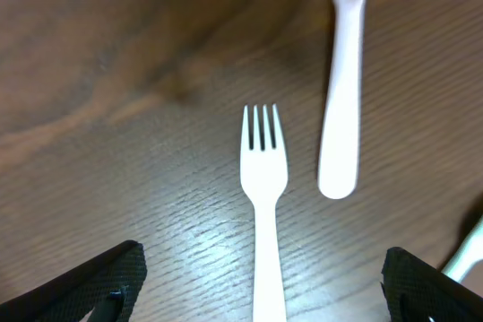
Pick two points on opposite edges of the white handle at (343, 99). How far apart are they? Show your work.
True size ≈ 1.7 cm
Edge pixels: (327, 98), (359, 100)
Size in pixels = √((359 - 327)² + (100 - 98)²) = 32 px
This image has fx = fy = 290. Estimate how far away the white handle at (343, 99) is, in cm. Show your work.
Depth = focal length · true size / size in pixels = 290 · 1.7 / 32 = 15.4 cm
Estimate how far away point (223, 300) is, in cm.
19.0
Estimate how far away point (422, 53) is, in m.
0.157
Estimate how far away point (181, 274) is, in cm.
18.3
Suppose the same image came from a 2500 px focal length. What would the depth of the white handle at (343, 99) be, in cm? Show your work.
Depth = focal length · true size / size in pixels = 2500 · 1.7 / 32 = 132.8 cm
